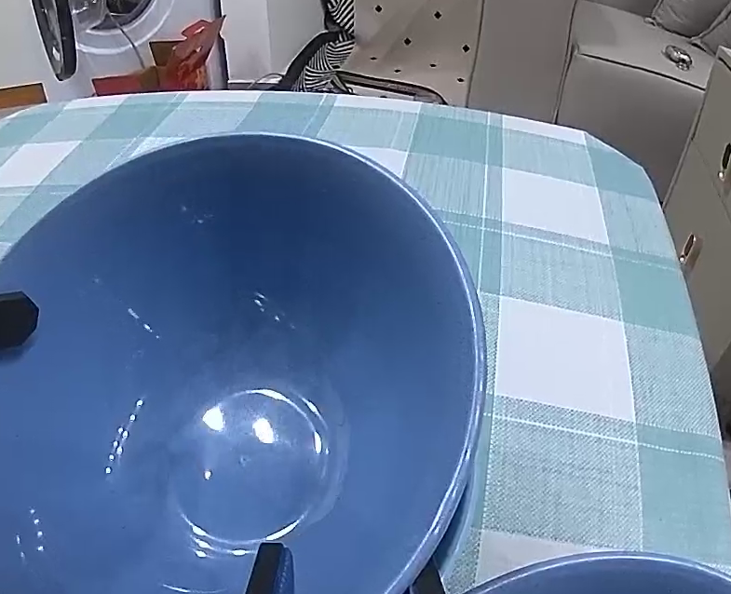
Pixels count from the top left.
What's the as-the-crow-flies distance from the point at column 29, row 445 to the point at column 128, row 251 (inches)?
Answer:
About 3.0 in
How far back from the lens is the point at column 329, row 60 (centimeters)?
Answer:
About 173.4 cm
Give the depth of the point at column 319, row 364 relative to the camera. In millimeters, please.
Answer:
About 194 mm
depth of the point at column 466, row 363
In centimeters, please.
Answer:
About 13.5 cm
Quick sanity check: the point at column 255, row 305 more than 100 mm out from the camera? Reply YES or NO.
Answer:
YES
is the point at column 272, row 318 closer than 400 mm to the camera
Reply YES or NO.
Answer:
YES
